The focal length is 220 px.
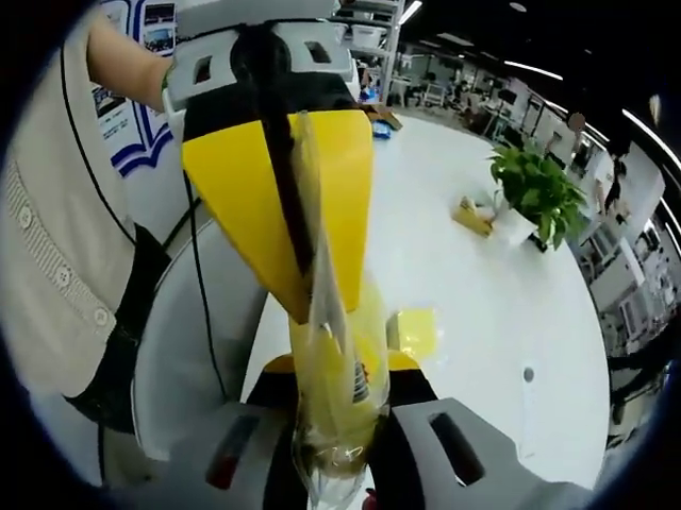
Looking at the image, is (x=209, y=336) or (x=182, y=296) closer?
(x=182, y=296)

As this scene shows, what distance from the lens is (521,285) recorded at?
1.623 ft

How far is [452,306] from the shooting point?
44.3cm

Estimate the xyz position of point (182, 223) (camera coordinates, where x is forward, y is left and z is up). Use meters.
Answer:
(1.520, 1.324, 0.234)

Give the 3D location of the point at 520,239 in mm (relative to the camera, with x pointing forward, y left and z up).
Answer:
(559, -582, 39)

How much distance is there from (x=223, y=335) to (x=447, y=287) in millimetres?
484

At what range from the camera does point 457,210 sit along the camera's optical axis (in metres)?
0.62

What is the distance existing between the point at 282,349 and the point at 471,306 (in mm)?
416

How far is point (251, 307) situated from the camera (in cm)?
41.4

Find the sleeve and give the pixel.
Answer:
(89,271)

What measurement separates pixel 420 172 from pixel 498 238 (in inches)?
15.56

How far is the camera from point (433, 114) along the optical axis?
4.29 metres

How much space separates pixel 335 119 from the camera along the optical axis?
0.06 metres

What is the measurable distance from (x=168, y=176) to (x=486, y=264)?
1.90 meters

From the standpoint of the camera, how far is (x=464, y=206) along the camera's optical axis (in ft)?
1.96

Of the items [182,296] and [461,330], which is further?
[461,330]

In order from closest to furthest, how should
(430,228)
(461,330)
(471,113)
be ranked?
(461,330) → (430,228) → (471,113)

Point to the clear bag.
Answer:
(332, 351)

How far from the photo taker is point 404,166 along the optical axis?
83.2cm
